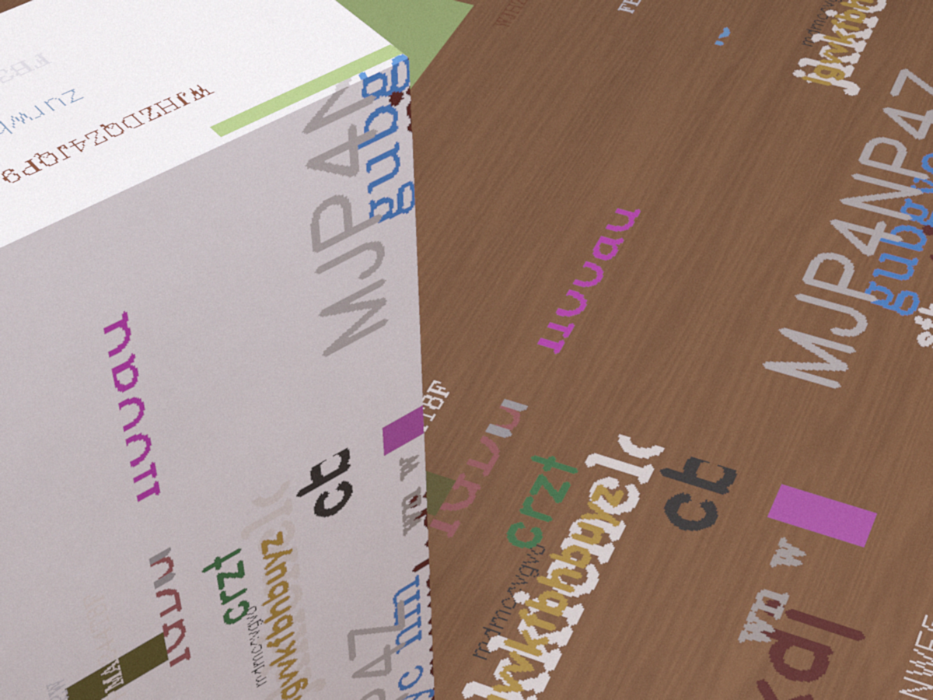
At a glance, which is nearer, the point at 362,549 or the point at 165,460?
the point at 165,460

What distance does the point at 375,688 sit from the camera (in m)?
0.446

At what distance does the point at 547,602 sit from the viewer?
0.612 meters

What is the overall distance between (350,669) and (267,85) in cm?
15.7

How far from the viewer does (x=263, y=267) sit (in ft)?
1.120

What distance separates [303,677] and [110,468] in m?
0.097

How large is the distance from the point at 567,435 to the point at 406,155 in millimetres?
324

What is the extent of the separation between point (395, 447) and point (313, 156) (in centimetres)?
8.4

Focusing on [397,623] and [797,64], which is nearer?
[397,623]

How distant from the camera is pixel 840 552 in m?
0.625

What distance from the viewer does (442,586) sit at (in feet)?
2.024

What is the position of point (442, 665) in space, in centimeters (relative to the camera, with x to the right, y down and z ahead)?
(-0.7, 9.6, 59.5)

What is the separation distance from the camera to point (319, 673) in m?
0.427

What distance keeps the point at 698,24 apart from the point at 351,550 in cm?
47.8

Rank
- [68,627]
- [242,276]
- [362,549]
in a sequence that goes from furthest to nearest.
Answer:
1. [362,549]
2. [68,627]
3. [242,276]

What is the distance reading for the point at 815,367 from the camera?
68.5 centimetres

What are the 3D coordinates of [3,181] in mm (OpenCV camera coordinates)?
(-74, -27, 311)

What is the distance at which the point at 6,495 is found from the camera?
33.3cm

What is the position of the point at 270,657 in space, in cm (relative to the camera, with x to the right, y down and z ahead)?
(-4.1, 6.5, 41.2)

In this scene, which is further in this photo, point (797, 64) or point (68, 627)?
point (797, 64)

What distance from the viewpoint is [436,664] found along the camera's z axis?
59.5cm

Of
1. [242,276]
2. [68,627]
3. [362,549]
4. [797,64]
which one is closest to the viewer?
[242,276]

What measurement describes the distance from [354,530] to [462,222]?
349mm
